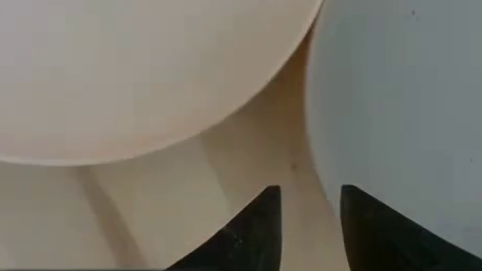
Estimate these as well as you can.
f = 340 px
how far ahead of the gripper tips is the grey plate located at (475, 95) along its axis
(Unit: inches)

Along the gripper's pointing direction, the grey plate located at (475, 95) lies ahead of the fingertips by 2.5 in.

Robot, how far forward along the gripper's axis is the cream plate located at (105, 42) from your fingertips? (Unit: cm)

Along the gripper's pointing direction, the cream plate located at (105, 42) lies ahead of the fingertips by 3.6 cm.

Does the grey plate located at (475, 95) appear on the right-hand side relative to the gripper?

Yes.

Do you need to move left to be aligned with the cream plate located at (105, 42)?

Yes.

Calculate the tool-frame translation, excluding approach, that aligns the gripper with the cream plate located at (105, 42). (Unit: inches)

The alignment correction needed for the cream plate located at (105, 42) in the tool frame is 3.0 in to the left and 1.8 in up.

